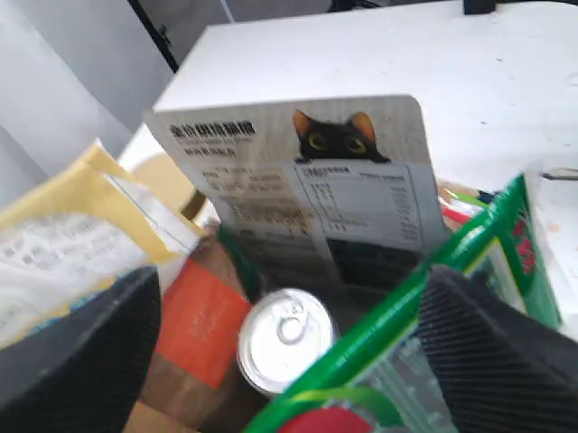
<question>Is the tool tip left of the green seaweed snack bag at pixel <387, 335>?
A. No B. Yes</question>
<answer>B. Yes</answer>
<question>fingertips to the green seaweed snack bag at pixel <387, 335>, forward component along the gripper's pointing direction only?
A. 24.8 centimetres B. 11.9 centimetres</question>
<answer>B. 11.9 centimetres</answer>
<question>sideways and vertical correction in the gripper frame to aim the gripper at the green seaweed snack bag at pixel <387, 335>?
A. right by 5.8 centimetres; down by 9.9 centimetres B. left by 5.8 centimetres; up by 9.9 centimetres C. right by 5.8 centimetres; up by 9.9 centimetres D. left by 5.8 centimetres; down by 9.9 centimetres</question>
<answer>A. right by 5.8 centimetres; down by 9.9 centimetres</answer>
